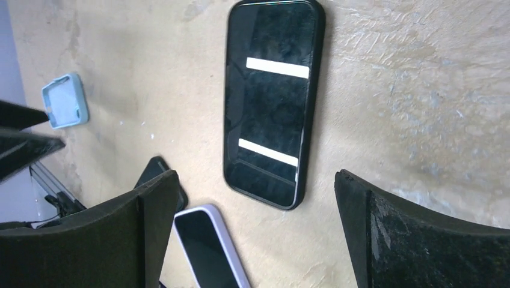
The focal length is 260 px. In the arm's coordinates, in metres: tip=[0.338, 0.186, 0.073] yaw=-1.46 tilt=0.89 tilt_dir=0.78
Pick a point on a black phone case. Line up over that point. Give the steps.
Black phone case: at (236, 31)
Where the gripper would land: (297, 157)
Gap right in the picture: about -0.052 m
Gap up in the picture: about 0.088 m
Picture right, in the arm's axes = (cos(yaw), sin(yaw)) = (cos(-1.46), sin(-1.46)) = (0.111, -0.994)
Picture up, in the arm's axes = (-sin(yaw), cos(yaw)) = (0.994, 0.111)
Move = gap right * picture right + gap up * picture up = -0.052 * (0.111, -0.994) + 0.088 * (0.994, 0.111) = (0.082, 0.061) m
Target = tip + move = (0.338, 0.186) + (0.082, 0.061) = (0.420, 0.247) m
Distance to move = sqrt(0.082^2 + 0.061^2) = 0.102 m
Lined up to begin with (within 0.02 m)? 0.102 >= 0.02, so no
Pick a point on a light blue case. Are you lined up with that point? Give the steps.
Light blue case: at (62, 92)
Where the gripper would land: (297, 157)
Gap right in the picture: about -0.441 m
Gap up in the picture: about 0.038 m
Picture right, in the arm's axes = (cos(yaw), sin(yaw)) = (cos(-1.46), sin(-1.46)) = (0.111, -0.994)
Picture up, in the arm's axes = (-sin(yaw), cos(yaw)) = (0.994, 0.111)
Move = gap right * picture right + gap up * picture up = -0.441 * (0.111, -0.994) + 0.038 * (0.994, 0.111) = (-0.011, 0.443) m
Target = tip + move = (0.338, 0.186) + (-0.011, 0.443) = (0.327, 0.629) m
Distance to move = sqrt((-0.011)^2 + 0.443^2) = 0.443 m
Lined up (within 0.02 m)? 0.443 >= 0.02, so no
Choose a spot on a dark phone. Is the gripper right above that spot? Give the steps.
Dark phone: at (156, 167)
Where the gripper would land: (297, 157)
Gap right in the picture: about -0.186 m
Gap up in the picture: about -0.045 m
Picture right, in the arm's axes = (cos(yaw), sin(yaw)) = (cos(-1.46), sin(-1.46)) = (0.111, -0.994)
Picture up, in the arm's axes = (-sin(yaw), cos(yaw)) = (0.994, 0.111)
Move = gap right * picture right + gap up * picture up = -0.186 * (0.111, -0.994) + (-0.045) * (0.994, 0.111) = (-0.065, 0.180) m
Target = tip + move = (0.338, 0.186) + (-0.065, 0.180) = (0.273, 0.366) m
Distance to move = sqrt((-0.065)^2 + 0.180^2) = 0.191 m
Lined up (within 0.02 m)? 0.191 >= 0.02, so no
